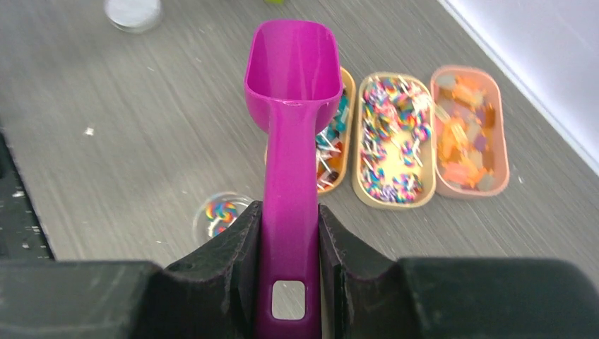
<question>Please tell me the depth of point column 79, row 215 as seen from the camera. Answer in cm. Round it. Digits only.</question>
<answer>40</answer>
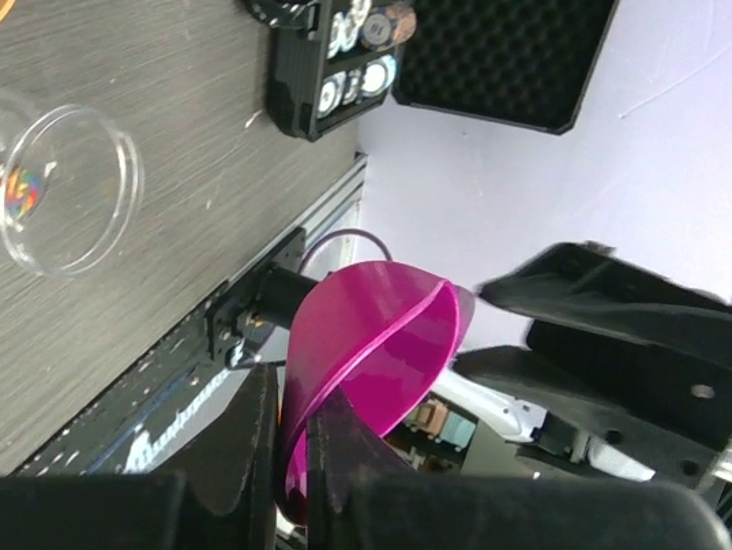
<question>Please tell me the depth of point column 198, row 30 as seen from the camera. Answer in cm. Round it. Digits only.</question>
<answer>41</answer>
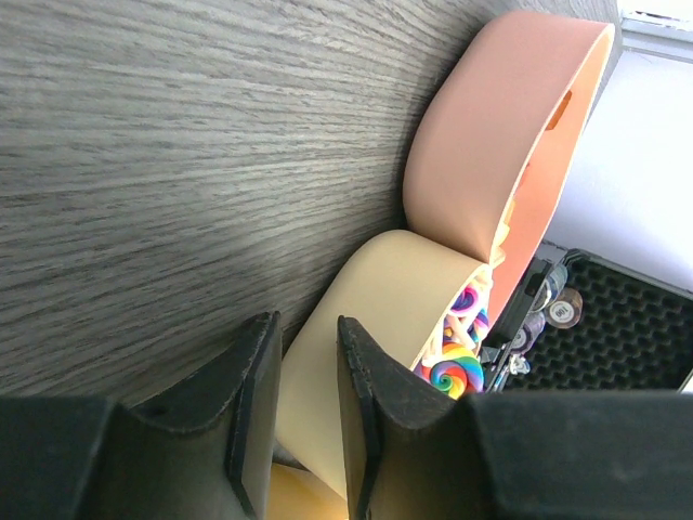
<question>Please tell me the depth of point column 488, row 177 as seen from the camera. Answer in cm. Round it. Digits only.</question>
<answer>16</answer>
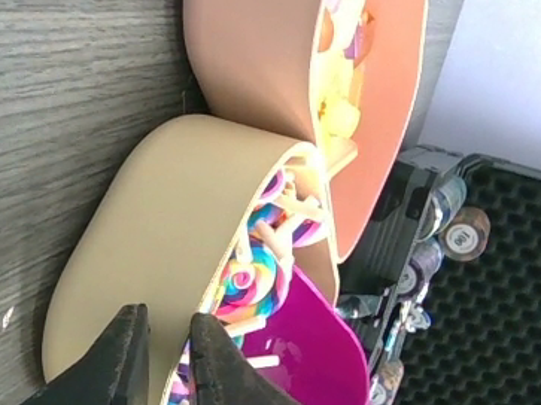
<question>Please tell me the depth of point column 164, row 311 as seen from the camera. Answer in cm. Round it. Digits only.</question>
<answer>15</answer>
